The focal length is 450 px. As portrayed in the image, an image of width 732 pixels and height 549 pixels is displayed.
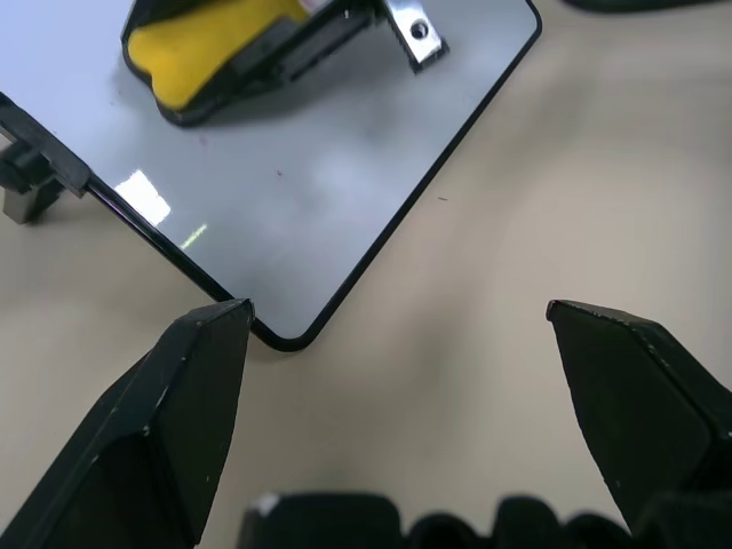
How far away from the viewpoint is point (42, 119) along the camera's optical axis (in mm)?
139

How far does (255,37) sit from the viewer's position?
149 millimetres

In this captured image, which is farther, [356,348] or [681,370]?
[356,348]

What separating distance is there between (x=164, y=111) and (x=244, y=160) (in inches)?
1.23

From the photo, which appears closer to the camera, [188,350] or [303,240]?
[188,350]

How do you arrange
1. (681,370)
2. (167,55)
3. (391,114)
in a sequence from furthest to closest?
(391,114), (167,55), (681,370)

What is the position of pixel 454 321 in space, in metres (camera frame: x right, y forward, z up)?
(0.036, 0.184, -0.018)

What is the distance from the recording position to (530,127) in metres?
0.242

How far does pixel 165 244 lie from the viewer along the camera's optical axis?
15.0 centimetres

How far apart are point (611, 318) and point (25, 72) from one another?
6.92 inches

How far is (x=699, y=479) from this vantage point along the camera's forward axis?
0.200 feet

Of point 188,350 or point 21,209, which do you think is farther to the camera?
point 21,209

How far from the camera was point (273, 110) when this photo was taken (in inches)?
7.02

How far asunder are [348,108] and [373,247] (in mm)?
62

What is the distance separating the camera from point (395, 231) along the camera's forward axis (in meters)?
0.198

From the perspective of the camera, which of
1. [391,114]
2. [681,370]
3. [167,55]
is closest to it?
[681,370]

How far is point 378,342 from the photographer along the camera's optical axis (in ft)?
0.578

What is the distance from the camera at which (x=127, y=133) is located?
0.496ft

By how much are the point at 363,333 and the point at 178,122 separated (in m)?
0.102

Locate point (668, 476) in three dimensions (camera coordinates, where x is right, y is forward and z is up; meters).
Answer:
(0.045, 0.066, -0.030)

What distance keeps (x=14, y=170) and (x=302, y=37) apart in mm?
98

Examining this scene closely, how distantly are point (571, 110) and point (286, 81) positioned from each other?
166 millimetres

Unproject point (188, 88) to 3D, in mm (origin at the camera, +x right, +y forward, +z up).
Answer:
(-59, 149, 63)
